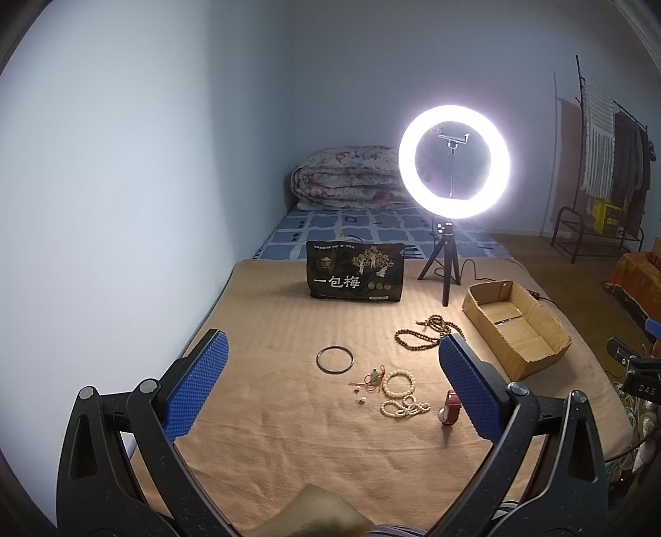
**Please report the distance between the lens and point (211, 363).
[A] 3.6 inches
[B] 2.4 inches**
[A] 3.6 inches

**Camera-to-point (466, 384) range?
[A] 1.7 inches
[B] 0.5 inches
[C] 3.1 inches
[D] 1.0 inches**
[C] 3.1 inches

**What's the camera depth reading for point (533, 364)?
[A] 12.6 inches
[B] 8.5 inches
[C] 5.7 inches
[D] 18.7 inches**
[A] 12.6 inches

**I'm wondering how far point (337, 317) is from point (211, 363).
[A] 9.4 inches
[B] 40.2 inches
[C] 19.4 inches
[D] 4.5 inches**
[C] 19.4 inches

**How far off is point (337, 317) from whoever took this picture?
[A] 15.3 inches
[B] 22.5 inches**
[B] 22.5 inches

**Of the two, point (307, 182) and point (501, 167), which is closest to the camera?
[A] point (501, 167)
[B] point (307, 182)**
[A] point (501, 167)

